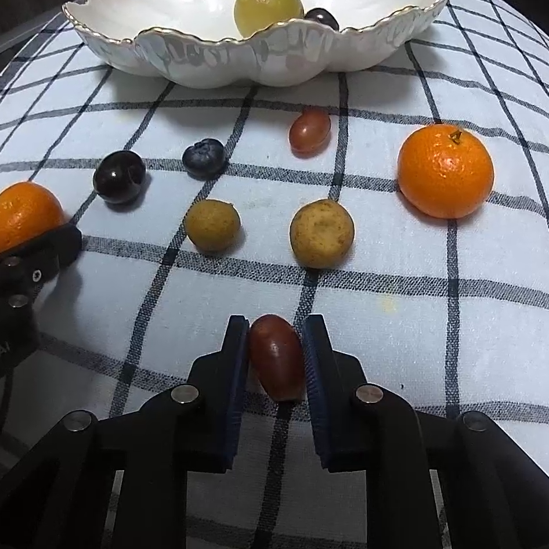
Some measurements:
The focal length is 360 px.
Moving the dark cherry @ (119, 174) only sideways to close the gap with the blueberry @ (203, 158), does it go right or left?
=> right
If this image were projected onto a see-through screen, is the dark cherry @ (119, 174) on the right or left for viewers on the projector's side?
=> left
